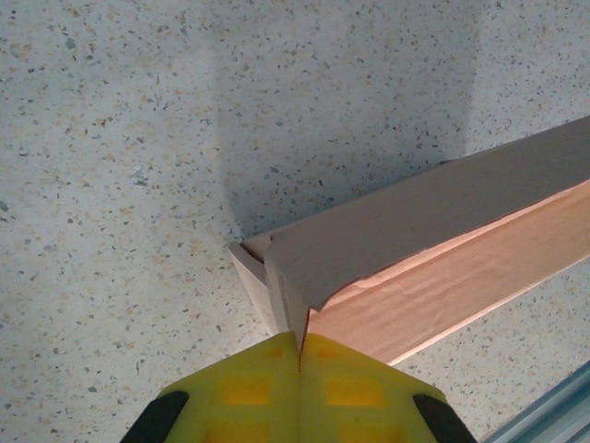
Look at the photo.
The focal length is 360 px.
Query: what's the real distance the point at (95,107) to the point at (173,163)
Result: 4.6 cm
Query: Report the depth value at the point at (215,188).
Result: 20.0 cm
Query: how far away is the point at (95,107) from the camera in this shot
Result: 17.9 cm
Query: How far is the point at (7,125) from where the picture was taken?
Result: 17.0 cm
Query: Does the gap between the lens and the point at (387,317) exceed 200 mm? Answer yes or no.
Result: No
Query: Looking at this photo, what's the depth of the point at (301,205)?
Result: 21.5 cm
